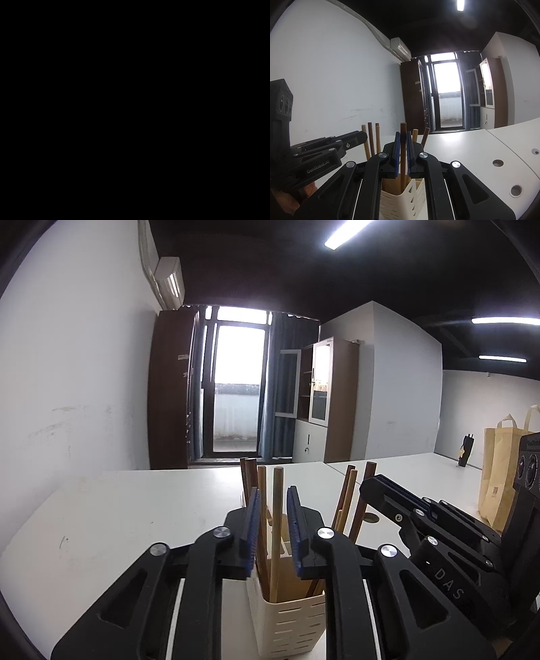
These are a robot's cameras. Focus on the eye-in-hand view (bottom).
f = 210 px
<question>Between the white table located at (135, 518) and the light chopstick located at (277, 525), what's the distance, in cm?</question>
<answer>48 cm</answer>
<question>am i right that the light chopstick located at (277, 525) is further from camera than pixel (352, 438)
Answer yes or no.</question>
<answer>no</answer>
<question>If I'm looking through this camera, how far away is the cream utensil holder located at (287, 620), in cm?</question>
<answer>13 cm</answer>
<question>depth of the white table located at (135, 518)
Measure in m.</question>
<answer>0.43 m</answer>
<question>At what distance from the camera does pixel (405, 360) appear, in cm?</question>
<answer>212 cm</answer>
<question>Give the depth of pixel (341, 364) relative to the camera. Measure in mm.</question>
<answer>2194 mm</answer>
